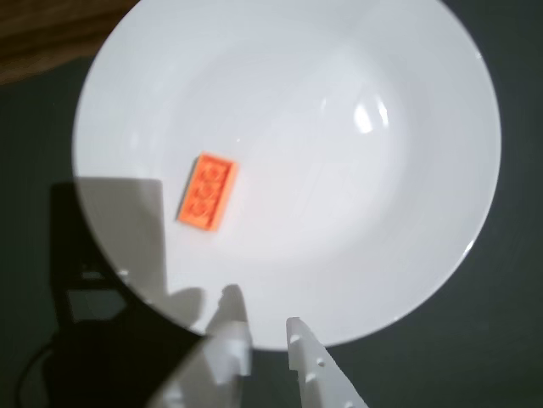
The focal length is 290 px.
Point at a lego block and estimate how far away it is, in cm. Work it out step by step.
Pixel: (214, 176)
Opposite edges: (197, 226), (219, 158)
Span in the image = sqrt((219 - 197)^2 + (226 - 158)^2) = 71 px
Actual span ≈ 3.2 cm
Depth = focal length * actual span / span in the image = 290 * 3.2 / 71 = 13.1 cm
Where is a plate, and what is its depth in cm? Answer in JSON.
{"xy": [351, 108], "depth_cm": 14.0}
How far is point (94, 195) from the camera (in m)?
0.127
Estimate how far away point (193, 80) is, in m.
0.142
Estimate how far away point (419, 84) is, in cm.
13.4
